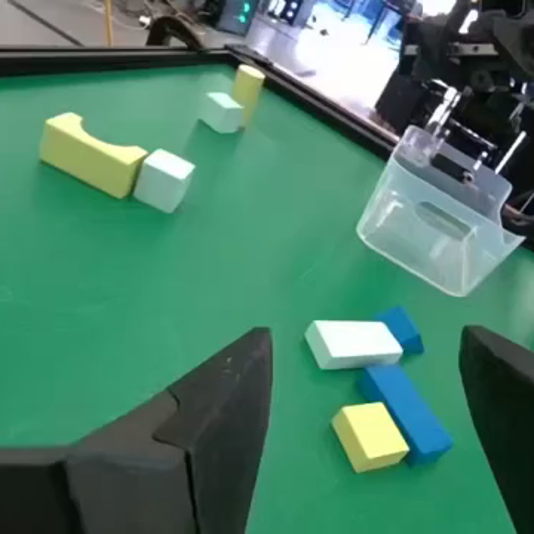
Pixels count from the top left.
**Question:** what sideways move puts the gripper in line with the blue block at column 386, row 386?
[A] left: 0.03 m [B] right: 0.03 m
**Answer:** [B] right: 0.03 m

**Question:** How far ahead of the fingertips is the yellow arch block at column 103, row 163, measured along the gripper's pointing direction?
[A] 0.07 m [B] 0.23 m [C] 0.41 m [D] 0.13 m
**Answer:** [B] 0.23 m

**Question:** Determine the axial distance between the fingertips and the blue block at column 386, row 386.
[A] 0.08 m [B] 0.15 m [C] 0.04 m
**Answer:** [B] 0.15 m

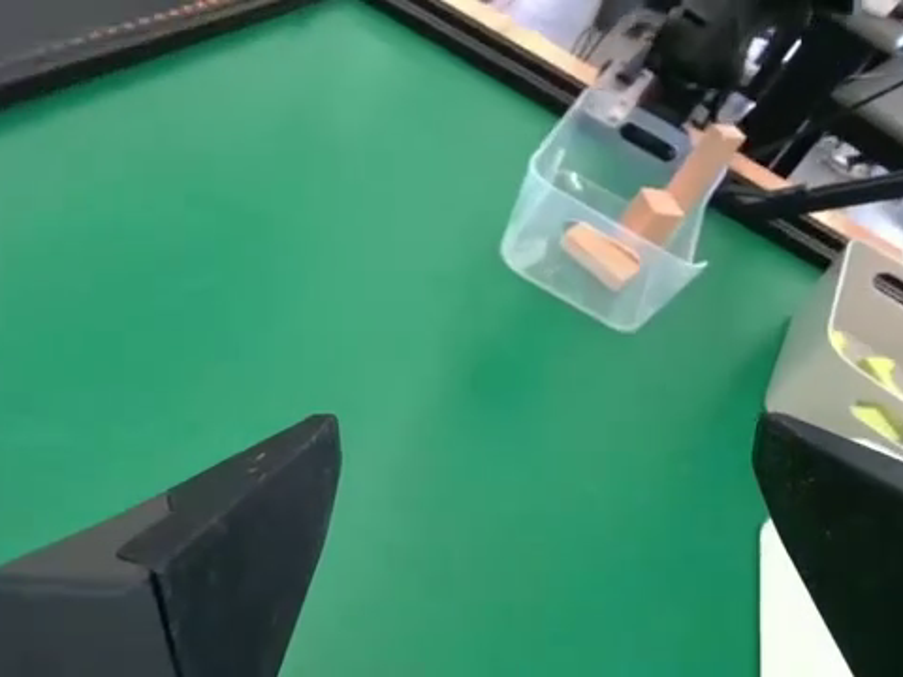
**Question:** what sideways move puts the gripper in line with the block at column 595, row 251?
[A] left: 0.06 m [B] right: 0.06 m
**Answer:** [B] right: 0.06 m

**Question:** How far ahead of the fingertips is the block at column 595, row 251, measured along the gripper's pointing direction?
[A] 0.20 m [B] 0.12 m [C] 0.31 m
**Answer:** [C] 0.31 m

